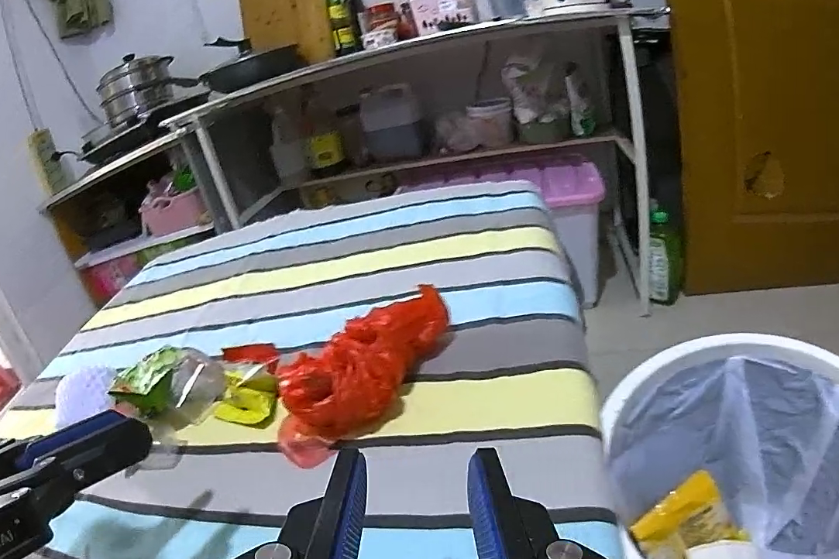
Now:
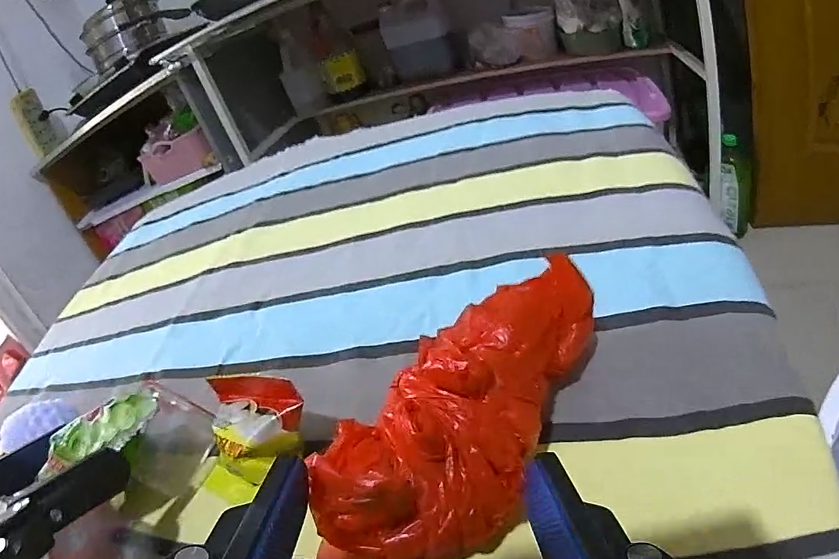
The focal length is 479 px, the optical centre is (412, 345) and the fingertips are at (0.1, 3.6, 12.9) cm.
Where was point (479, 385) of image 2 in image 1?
[368, 337]
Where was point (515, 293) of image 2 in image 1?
[396, 303]
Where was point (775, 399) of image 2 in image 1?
[553, 361]
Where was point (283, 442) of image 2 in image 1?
[266, 380]
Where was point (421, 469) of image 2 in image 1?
[335, 368]
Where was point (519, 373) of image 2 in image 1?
[392, 338]
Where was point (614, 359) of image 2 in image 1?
[458, 344]
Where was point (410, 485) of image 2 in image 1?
[329, 375]
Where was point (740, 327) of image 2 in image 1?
[542, 326]
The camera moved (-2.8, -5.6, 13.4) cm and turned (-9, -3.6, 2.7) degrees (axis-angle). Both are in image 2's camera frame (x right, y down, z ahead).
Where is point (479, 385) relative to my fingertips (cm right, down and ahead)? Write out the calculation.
Same point in image 1: (368, 337)
Lens distortion: small
With the camera's turn undone = (368, 337) rotated by (9, 3.6, -2.7) degrees = (396, 263)
Shift in y = 263 − 385 = -122 px
Pixels from centre = 263 − 345 = -82 px
Depth = (focal length × move down − pixels from centre × move ahead) / shift = (479 × (-5.6) − (-82) × 13.4) / (-122) = (-2682.4 − (-1098.8)) / (-122) = -1583.6 / (-122) = 13.0 cm
Right of the camera = (x − centre x) × depth / focal length = (479 − 412) × 13.0 / 479 = 1.8 cm
Down from the camera = (y − centre y) × depth / focal length = (385 − 345) × 13.0 / 479 = 1.1 cm
From the fingertips = (right, down, depth) − fingertips = (1.8, 1.1, 13.0) − (0.1, 3.6, 12.9) = (1.7, -2.5, 0.1) cm
Between the fingers? no
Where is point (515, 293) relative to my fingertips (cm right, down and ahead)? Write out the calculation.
Same point in image 1: (396, 303)
Lens distortion: small
With the camera's turn undone = (396, 303) rotated by (9, 3.6, -2.7) degrees = (422, 226)
Shift in x = 422 − 515 = -93 px
Pixels from centre = 422 − 412 = 10 px
Depth = (focal length × move right − pixels from centre × move ahead) / shift = (479 × (-2.8) − 10 × 13.4) / (-93) = (-1341.2 − 134) / (-93) = -1475.2 / (-93) = 15.9 cm
Right of the camera = (x − centre x) × depth / focal length = (515 − 412) × 15.9 / 479 = 3.4 cm
Down from the camera = (y − centre y) × depth / focal length = (293 − 345) × 15.9 / 479 = -1.7 cm
From the fingertips = (right, down, depth) − fingertips = (3.4, -1.7, 15.9) − (0.1, 3.6, 12.9) = (3.3, -5.3, 3.0) cm
Between the fingers? no
